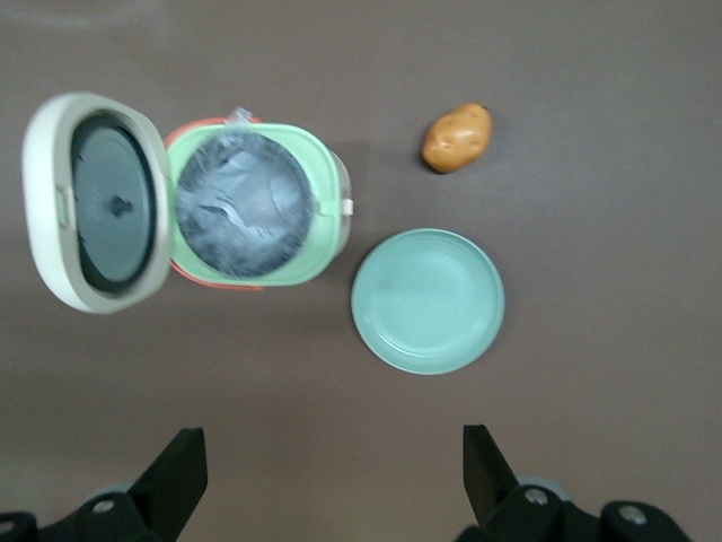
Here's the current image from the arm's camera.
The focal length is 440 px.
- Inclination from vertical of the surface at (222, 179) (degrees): 89 degrees
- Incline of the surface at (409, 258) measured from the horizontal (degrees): 8 degrees
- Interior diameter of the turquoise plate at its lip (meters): 0.19 meters
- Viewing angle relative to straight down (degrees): 10 degrees
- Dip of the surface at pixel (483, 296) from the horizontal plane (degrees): 21 degrees
